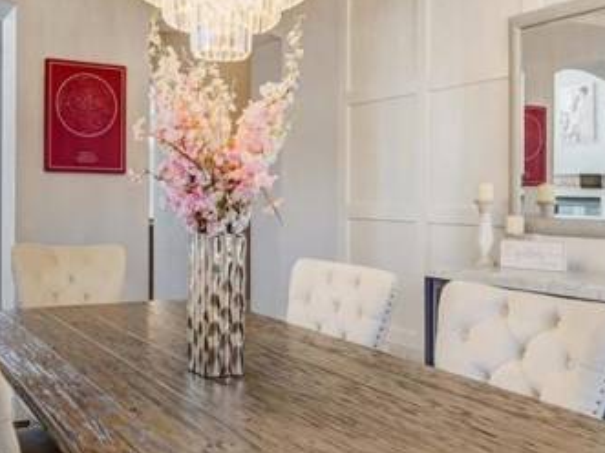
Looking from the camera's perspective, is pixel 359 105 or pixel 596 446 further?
pixel 359 105

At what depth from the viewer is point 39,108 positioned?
12.3ft

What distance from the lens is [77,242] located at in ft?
12.8

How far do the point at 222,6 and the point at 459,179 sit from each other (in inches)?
86.4

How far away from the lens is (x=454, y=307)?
80.4 inches

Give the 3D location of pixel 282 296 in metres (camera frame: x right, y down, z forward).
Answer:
(-0.17, 0.49, 4.97)

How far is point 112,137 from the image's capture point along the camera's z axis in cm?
400

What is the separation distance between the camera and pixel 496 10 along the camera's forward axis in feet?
12.8

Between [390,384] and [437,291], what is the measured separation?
6.30ft

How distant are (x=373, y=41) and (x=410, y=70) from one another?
0.43m

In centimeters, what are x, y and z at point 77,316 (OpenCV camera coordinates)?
(-83, 33, 247)

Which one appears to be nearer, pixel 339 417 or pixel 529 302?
pixel 339 417

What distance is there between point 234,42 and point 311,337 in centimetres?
107

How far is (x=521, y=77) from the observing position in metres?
3.74

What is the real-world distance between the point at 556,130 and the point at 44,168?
8.84ft

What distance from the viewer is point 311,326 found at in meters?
2.58

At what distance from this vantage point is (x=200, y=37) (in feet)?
8.01

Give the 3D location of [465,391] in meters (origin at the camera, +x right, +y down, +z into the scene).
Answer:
(0.36, 0.37, 1.67)

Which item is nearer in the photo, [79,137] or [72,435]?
[72,435]

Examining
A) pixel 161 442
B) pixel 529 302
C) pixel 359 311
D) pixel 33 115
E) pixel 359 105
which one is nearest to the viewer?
pixel 161 442

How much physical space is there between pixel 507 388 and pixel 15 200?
9.41ft

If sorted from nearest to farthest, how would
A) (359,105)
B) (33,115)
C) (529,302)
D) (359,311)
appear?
(529,302)
(359,311)
(33,115)
(359,105)

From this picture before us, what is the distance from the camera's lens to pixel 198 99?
169 cm
